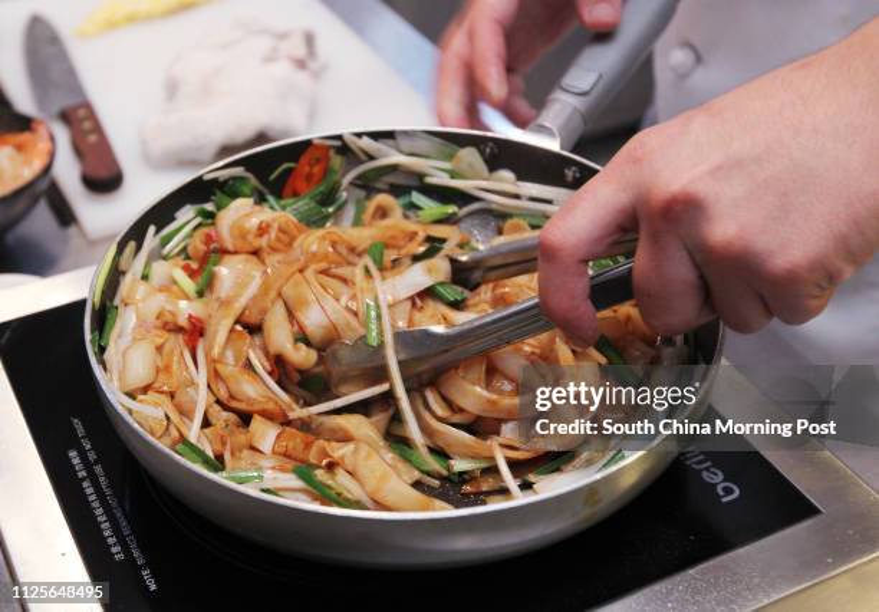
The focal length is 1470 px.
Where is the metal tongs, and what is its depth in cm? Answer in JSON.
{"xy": [480, 328], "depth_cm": 62.1}
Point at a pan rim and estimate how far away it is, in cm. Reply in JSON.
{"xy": [338, 510], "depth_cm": 54.6}
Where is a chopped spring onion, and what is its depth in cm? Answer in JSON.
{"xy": [325, 487], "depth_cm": 59.7}
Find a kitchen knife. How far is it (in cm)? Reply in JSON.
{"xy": [69, 104], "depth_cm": 96.0}
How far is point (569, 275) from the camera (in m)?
0.576
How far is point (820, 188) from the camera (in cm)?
53.5
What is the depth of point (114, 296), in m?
0.679
